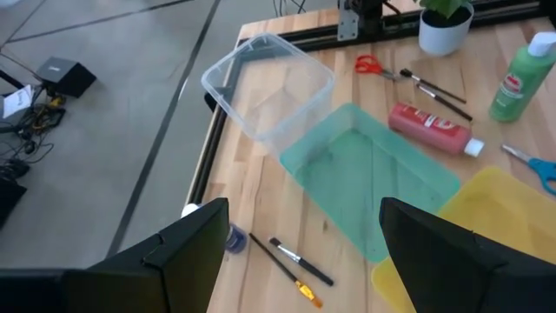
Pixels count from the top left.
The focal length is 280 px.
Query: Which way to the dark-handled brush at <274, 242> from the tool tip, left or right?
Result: left
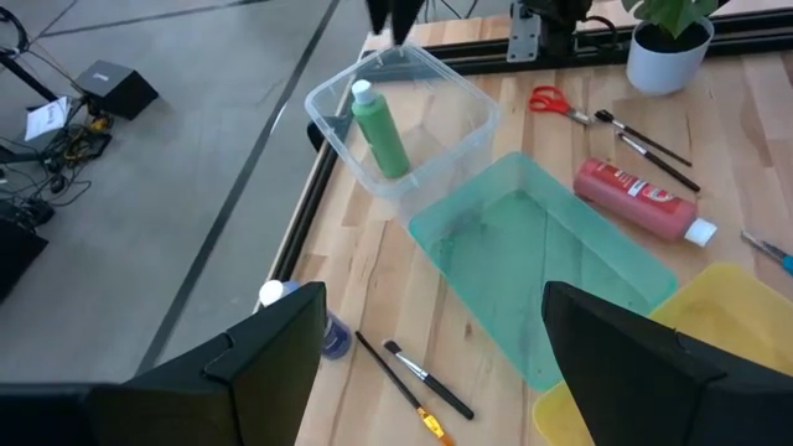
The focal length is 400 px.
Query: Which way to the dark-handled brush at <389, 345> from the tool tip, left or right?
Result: left
